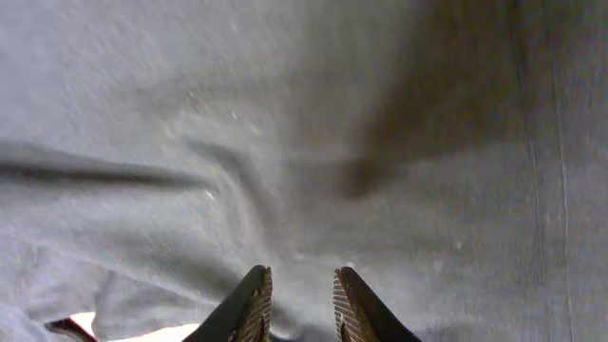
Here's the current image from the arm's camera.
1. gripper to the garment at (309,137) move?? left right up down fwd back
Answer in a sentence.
That's 0.3 cm to the right, 3.6 cm up and 3.1 cm forward.
